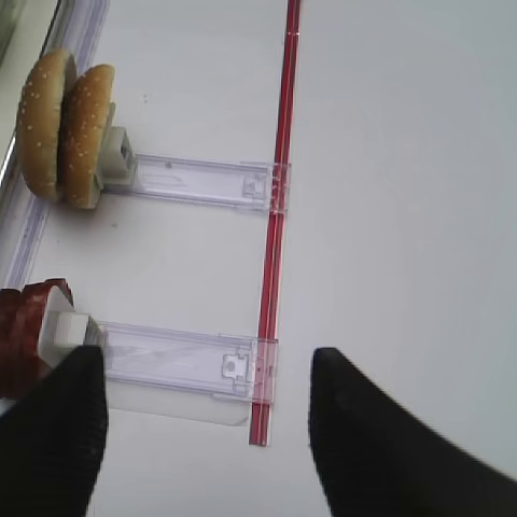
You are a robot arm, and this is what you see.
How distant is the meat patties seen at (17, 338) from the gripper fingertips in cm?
About 17.5 cm.
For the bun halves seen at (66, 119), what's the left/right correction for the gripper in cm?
Probably 8.3 cm left.
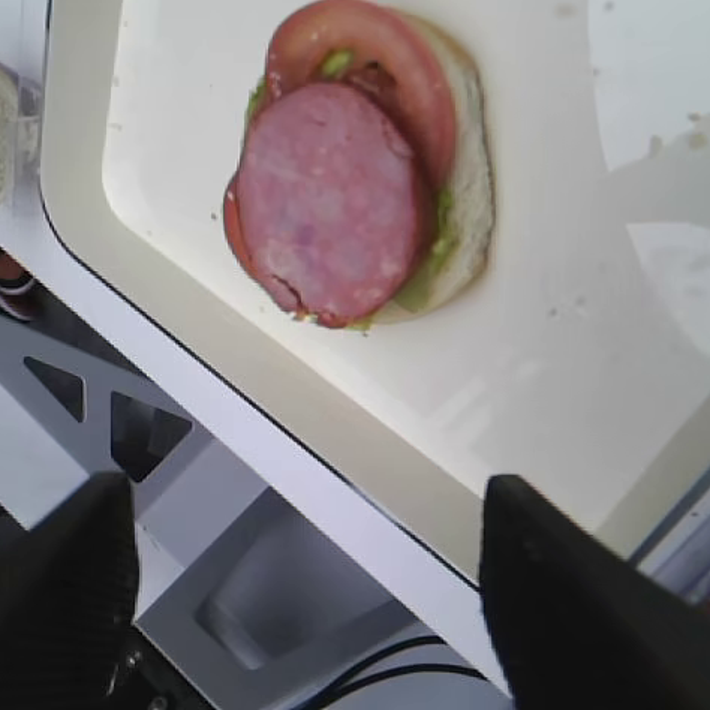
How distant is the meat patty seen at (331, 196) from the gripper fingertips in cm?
About 9.9 cm.
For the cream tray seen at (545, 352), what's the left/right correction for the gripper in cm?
Probably 6.8 cm right.
